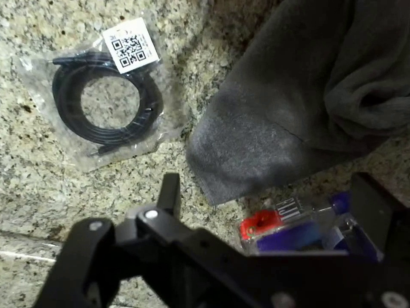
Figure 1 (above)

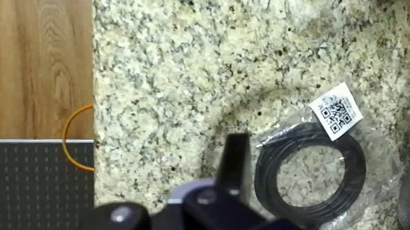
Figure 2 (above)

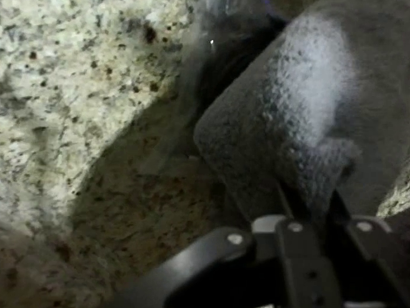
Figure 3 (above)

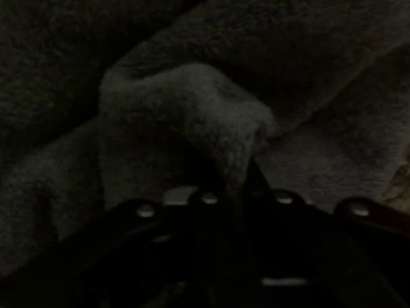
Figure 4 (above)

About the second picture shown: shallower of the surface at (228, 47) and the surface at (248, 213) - The surface at (248, 213)
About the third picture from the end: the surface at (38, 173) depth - 1.423 m
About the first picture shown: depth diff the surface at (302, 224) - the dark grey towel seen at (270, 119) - 0.086 m
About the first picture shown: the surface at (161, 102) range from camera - 0.418 m
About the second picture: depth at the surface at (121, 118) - 0.548 m
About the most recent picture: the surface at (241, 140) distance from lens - 0.143 m
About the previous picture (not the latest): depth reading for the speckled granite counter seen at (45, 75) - 0.326 m
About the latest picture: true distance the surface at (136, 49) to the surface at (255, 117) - 0.054 m
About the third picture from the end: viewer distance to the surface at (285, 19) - 0.526 m
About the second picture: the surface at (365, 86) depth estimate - 0.545 m
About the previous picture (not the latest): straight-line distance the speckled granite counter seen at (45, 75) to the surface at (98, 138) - 0.063 m
